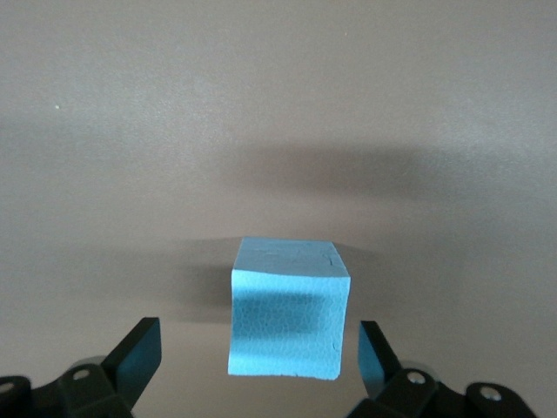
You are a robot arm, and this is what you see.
[request] Do I correct left or right to get aligned with the blue block near (291, 285)? Reply in plain English.
[reply] Aligning the TCP with the blue block near (291, 285) requires a shift to the right.
[request] Using the camera on the wrist, should the hand be nudged up or down to point right at the blue block near (291, 285)? Reply in plain English.
[reply] Seen from the hand camera, aiming at the blue block near (291, 285) calls for a shift up.
[request] what depth is the blue block near (291, 285) at
Reply in plain English.
[reply] In this image, the depth of the blue block near (291, 285) is roughly 16.6 centimetres.
